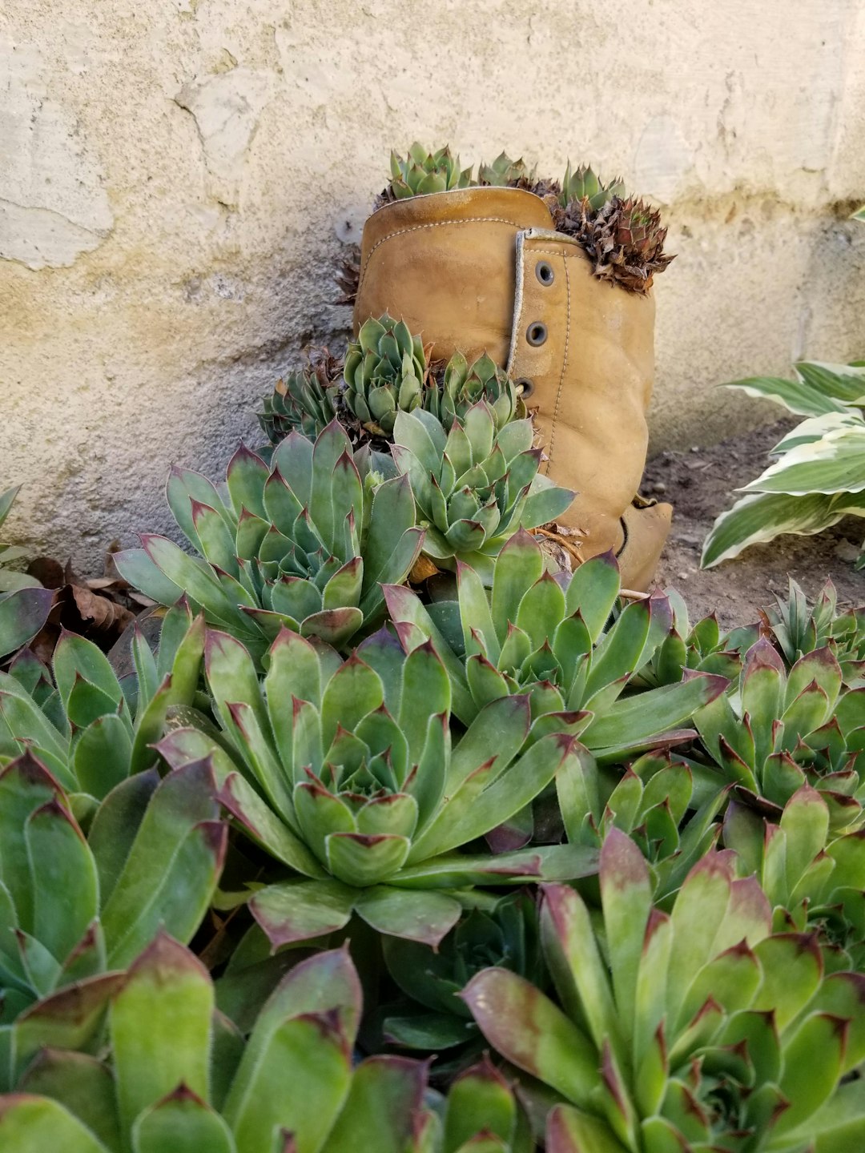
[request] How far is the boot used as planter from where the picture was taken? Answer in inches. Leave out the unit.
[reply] 21.5
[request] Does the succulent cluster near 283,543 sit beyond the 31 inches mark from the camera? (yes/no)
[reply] No.
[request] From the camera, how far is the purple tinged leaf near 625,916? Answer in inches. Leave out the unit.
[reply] 10.8
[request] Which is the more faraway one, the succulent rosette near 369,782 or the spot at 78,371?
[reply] spot at 78,371
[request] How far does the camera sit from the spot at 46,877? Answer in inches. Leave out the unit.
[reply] 10.4
